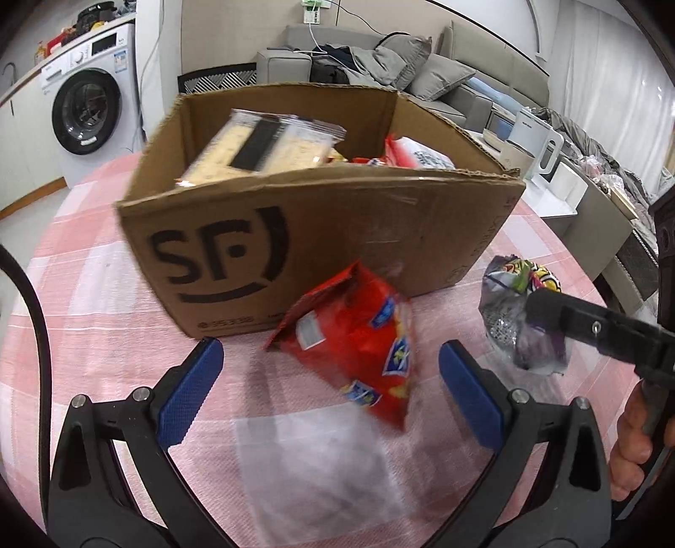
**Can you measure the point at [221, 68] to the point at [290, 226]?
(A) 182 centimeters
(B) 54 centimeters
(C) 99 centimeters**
A

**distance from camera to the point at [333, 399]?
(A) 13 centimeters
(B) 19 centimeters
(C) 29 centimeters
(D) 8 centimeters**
A

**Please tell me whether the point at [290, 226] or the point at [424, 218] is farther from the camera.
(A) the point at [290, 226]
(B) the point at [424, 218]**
B

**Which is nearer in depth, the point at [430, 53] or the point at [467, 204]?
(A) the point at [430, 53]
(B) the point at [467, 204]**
B

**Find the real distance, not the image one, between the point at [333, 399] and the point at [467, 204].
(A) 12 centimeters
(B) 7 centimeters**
A

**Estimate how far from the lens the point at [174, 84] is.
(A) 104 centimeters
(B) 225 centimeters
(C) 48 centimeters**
A

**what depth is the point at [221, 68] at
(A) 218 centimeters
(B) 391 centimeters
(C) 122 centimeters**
C

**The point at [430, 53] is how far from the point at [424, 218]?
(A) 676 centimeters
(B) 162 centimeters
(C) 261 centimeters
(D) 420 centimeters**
B

